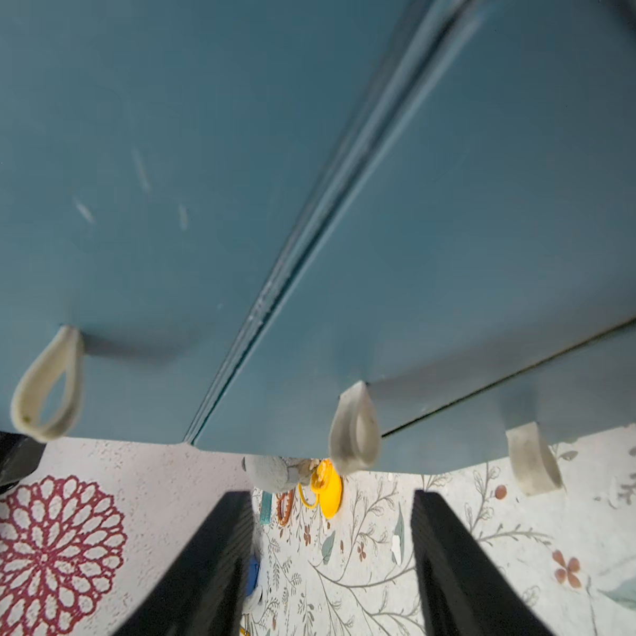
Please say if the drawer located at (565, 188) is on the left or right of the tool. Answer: right
